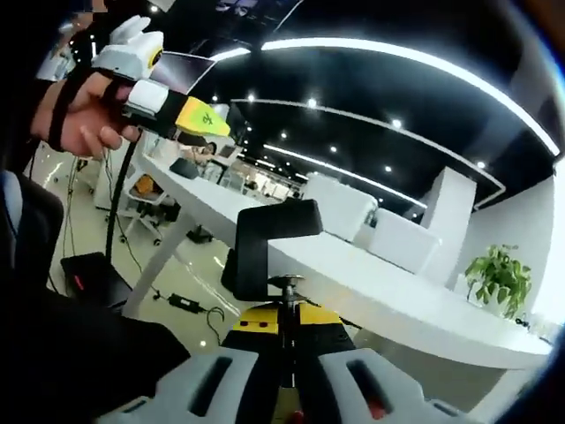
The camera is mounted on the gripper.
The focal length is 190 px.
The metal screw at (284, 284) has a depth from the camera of 10.1 cm.
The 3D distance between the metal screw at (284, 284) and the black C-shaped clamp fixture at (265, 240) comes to 2.8 cm.
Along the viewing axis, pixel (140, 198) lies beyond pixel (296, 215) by 93.0 cm.
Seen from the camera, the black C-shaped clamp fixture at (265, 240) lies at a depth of 10.8 cm.
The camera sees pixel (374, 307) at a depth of 11.2 cm.
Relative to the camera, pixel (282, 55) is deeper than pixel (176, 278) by 116.5 cm.
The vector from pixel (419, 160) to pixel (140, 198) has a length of 448.4 cm.
